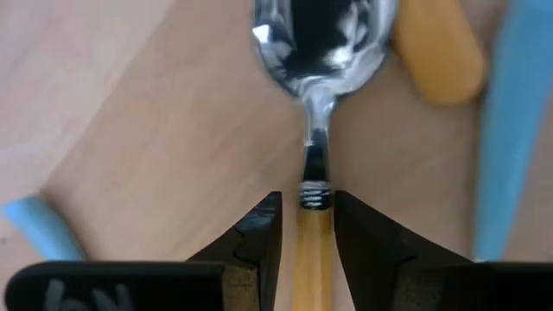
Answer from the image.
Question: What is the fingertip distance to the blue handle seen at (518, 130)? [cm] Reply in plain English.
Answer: Distance is 7.3 cm.

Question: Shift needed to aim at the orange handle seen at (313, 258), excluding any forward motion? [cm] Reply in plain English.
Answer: Go 0.2 cm right and 1.4 cm down.

